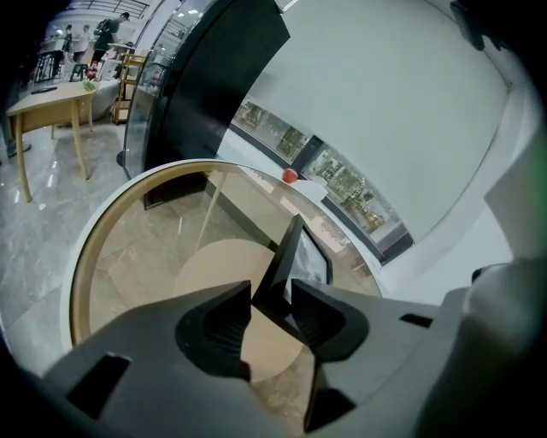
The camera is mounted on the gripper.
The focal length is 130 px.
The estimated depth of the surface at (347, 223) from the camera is 31.7 inches.
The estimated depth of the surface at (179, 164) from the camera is 7.3 inches.
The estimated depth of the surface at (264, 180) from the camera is 15.6 inches.
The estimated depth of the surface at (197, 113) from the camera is 15.3 inches.
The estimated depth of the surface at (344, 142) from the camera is 22.5 inches.
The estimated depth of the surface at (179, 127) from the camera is 14.9 inches.
